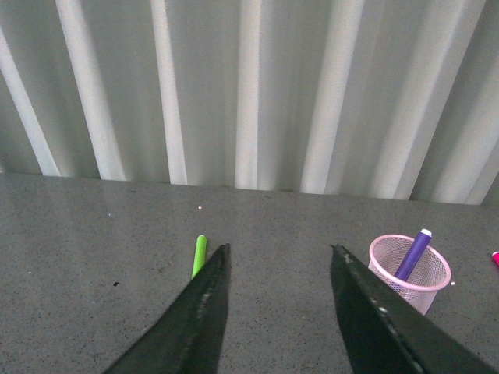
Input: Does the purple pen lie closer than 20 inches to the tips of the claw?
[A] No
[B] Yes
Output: B
